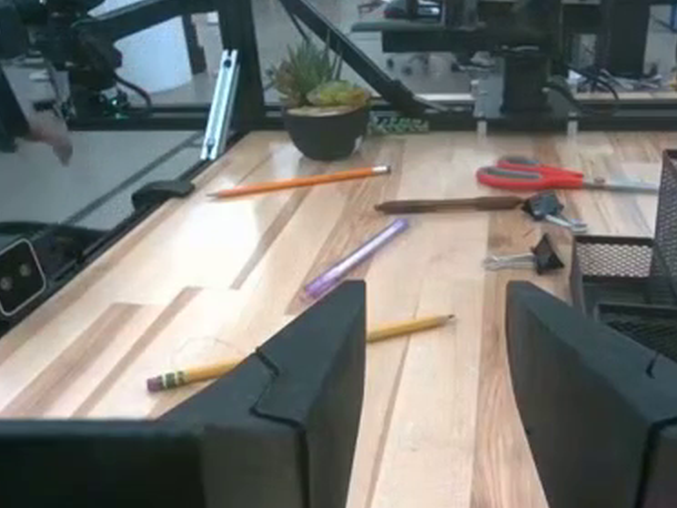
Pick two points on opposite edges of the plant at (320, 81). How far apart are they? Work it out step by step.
True size ≈ 8.3 cm
Opposite edges: (287, 107), (341, 65)
Apparent size = sqrt((341 - 287)^2 + (107 - 65)^2) = 68 px
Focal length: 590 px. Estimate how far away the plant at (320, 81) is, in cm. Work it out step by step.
Distance from the camera = focal length * true size / apparent size = 590 * 8.3 / 68 = 72.0 cm
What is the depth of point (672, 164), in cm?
34.7
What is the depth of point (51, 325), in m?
0.409
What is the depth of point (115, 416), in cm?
32.6
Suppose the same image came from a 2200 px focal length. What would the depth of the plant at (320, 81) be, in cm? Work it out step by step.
Distance from the camera = focal length * true size / apparent size = 2200 * 8.3 / 68 = 268.5 cm
